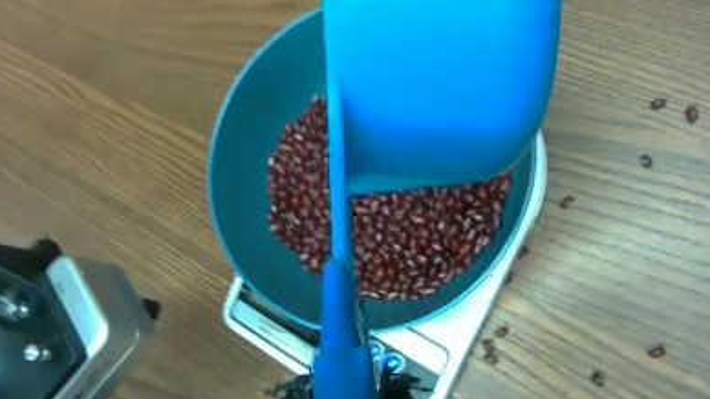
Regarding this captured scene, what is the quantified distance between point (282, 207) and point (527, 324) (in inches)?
6.17

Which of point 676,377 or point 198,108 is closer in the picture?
point 676,377

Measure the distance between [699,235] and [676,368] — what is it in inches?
2.87

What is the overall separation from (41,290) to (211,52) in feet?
0.96

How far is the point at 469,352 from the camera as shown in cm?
35.0

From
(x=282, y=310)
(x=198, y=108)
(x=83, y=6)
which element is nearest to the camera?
(x=282, y=310)

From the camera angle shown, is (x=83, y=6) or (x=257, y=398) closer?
(x=257, y=398)

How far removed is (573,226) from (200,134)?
27.1 centimetres

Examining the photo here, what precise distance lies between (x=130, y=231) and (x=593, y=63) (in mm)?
346

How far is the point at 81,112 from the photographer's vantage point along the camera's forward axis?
49.2 cm

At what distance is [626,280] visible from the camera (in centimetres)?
32.7

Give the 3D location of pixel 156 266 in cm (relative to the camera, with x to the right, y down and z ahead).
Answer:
(-14.5, 4.9, 43.8)

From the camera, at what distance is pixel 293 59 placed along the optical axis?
1.074 feet

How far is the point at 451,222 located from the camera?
317 mm

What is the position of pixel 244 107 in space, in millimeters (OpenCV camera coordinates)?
(-60, -51, 325)

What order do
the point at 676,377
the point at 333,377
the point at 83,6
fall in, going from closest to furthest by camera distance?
1. the point at 333,377
2. the point at 676,377
3. the point at 83,6

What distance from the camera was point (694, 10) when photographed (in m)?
0.34

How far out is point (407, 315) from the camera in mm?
281

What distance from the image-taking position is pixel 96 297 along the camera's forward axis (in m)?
0.20

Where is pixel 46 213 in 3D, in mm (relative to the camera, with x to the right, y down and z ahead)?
(-250, 11, 485)

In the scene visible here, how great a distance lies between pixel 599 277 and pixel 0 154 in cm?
48.7

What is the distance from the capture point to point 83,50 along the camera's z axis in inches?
19.81
